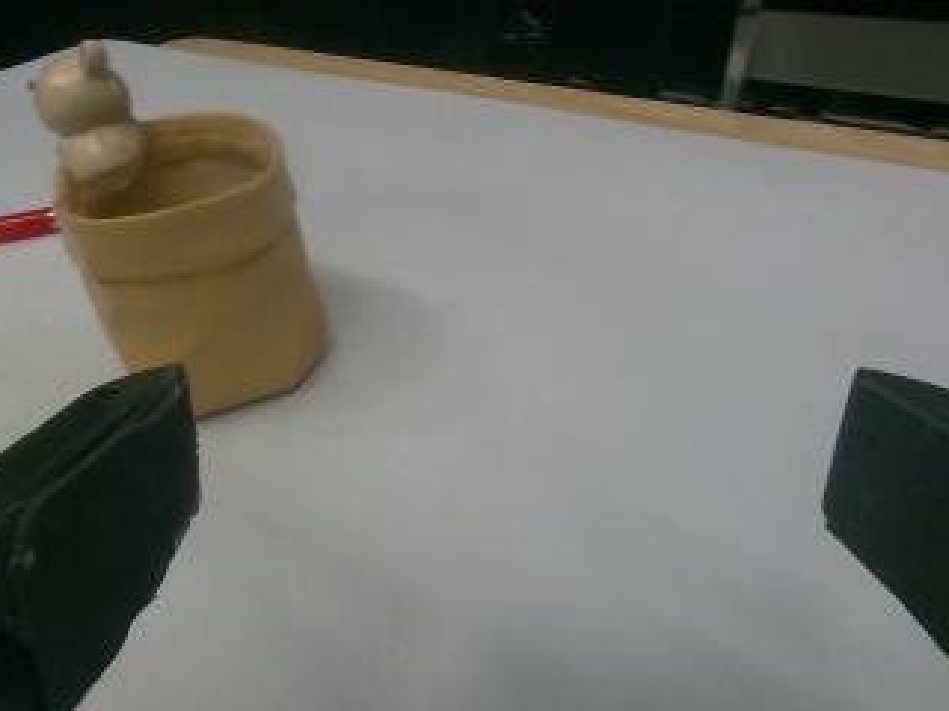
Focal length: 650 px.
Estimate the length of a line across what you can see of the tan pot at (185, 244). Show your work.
Actual size ≈ 9.8 cm
Opposite edges: (153, 124), (229, 407)
Size in pixels = √((229 − 153)² + (407 − 124)²) = 293 px
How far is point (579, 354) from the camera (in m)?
0.233
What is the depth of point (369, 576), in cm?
17.0
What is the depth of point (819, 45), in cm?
142.7
